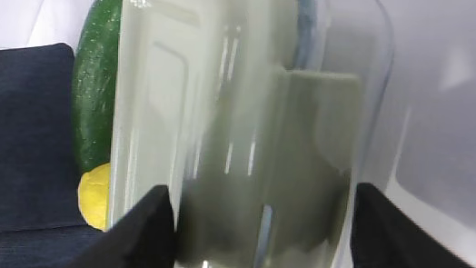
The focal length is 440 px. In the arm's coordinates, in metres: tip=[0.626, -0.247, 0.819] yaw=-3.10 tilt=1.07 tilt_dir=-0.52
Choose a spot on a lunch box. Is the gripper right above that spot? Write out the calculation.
Lunch box: at (236, 147)
Where the gripper would land: (260, 214)
Error right in the picture ≈ 0.020 m (measured parallel to the ground, though from here the point appears left of the landing spot)
Error up in the picture ≈ 0.018 m
Picture right, in the arm's axes = (cos(yaw), sin(yaw)) = (cos(-3.10), sin(-3.10)) = (-0.999, -0.042)
Picture up, in the arm's axes = (-sin(yaw), cos(yaw)) = (0.042, -0.999)
Move = error right * picture right + error up * picture up = 0.020 * (-0.999, -0.042) + 0.018 * (0.042, -0.999) = (-0.019, -0.019) m
Goal = tip + move = (0.626, -0.247) + (-0.019, -0.019) = (0.607, -0.266) m
Length of the move = sqrt((-0.019)^2 + (-0.019)^2) = 0.027 m
Lined up (within 0.02 m)? 0.027 >= 0.02, so no
